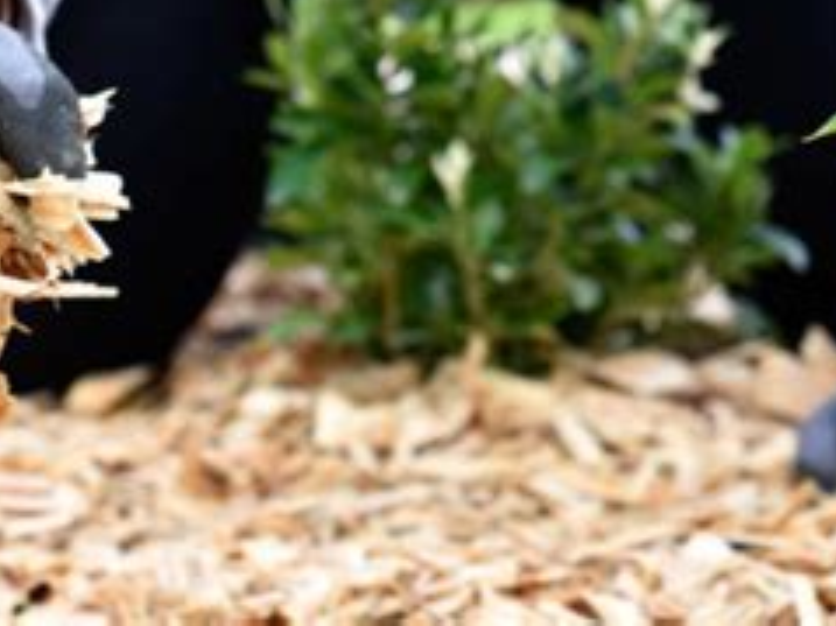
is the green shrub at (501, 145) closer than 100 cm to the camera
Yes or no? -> no
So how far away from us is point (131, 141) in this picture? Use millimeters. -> It's about 1835 mm away.
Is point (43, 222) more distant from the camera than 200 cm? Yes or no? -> no
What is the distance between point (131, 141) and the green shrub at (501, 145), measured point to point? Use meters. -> ~0.210 m
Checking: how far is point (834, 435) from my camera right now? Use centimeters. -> It's about 154.0 cm away.
